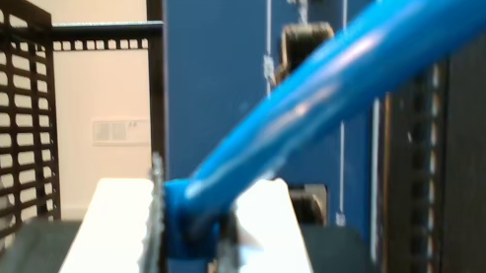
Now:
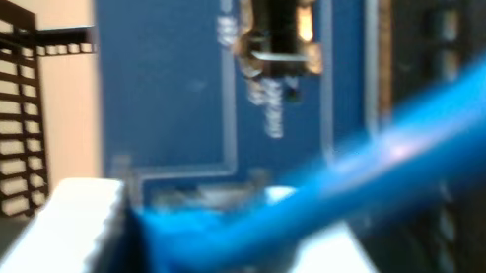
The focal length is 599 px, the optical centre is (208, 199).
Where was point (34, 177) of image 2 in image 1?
[45, 169]
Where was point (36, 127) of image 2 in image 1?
[48, 121]
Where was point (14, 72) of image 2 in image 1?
[30, 68]
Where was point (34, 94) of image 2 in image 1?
[46, 90]
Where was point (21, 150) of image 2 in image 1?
[35, 142]
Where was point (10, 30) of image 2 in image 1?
[26, 27]
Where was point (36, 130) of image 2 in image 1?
[48, 124]
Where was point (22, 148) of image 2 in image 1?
[36, 141]
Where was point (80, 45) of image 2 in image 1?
[84, 41]
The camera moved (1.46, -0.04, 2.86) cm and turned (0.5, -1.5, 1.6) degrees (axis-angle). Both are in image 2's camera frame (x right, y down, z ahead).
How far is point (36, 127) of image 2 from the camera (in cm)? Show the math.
Same point in image 1: (48, 121)
Lens distortion: small
Without the rotation = (48, 121) rotated by (-0.5, 1.5, -1.6) degrees = (63, 131)
Shift in x = 63 - 36 = 27 px
Pixels from centre = 63 - 208 = -145 px
Depth = (focal length * move right - pixels from centre * move ahead) / shift = (599 * 1.46 - (-145) * 2.86) / 27 = (874.54 - (-414.7)) / 27 = 1289.24 / 27 = 47.7 cm
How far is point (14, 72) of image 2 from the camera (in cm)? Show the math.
Same point in image 1: (30, 68)
Lens distortion: small
Without the rotation = (30, 68) rotated by (-0.5, 1.5, -1.6) degrees = (44, 79)
Shift in x = 44 - 14 = 30 px
Pixels from centre = 44 - 208 = -164 px
Depth = (focal length * move right - pixels from centre * move ahead) / shift = (599 * 1.46 - (-164) * 2.86) / 30 = (874.54 - (-469.04)) / 30 = 1343.58 / 30 = 44.8 cm
